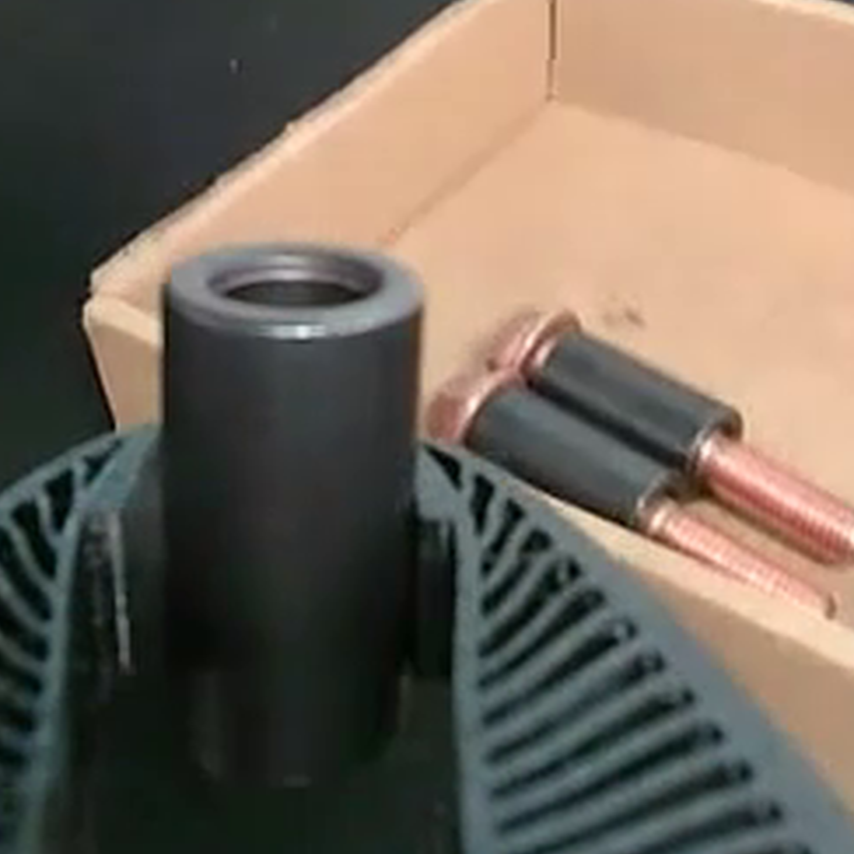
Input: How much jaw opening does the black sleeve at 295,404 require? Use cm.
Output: Approximately 1.9 centimeters.
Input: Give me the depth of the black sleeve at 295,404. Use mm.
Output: Approximately 115 millimeters.
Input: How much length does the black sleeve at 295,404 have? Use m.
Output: Approximately 0.042 meters.
